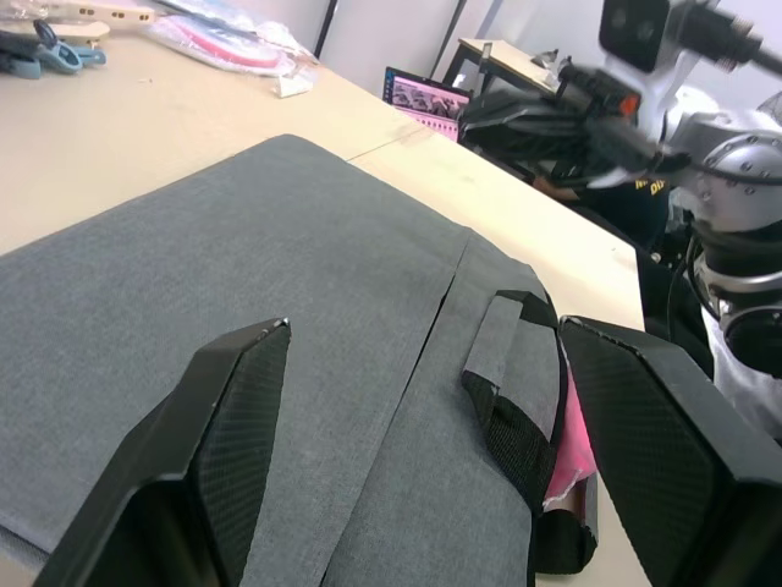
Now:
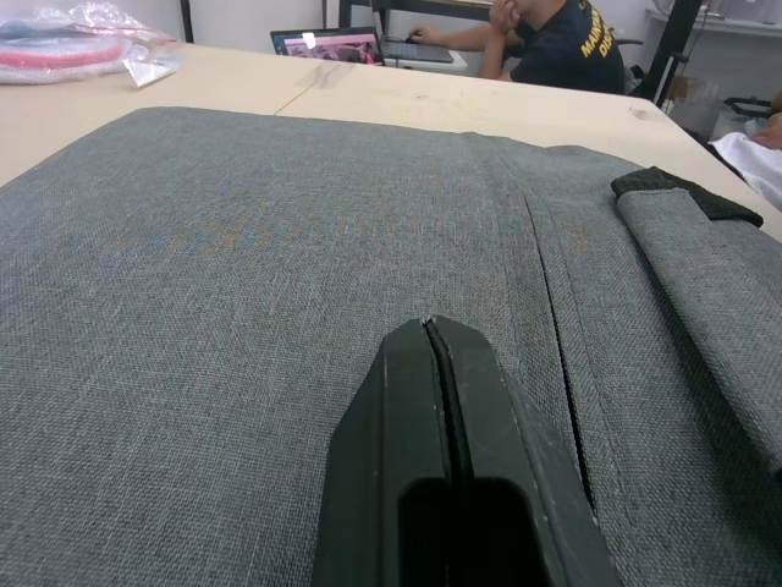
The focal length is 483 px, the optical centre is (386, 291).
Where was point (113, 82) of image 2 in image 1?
[265, 85]
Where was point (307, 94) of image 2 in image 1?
[389, 146]
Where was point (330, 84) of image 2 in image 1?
[409, 144]
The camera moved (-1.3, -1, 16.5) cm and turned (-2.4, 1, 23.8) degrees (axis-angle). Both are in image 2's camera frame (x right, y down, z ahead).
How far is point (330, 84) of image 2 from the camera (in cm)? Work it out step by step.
Same point in image 1: (409, 144)
Lens distortion: small
With the camera's turn undone = (409, 144) rotated by (2.4, -1, -23.8) degrees = (335, 127)
Disparity in y = 127 − 84 = 43 px
Pixels from centre = 127 − 291 = -164 px
Depth = (focal length × move down − pixels from centre × move ahead) ÷ disparity = (483 × (-1) − (-164) × 16.5) ÷ 43 = (-483 − (-2706)) ÷ 43 = 2223 ÷ 43 = 51.7 cm
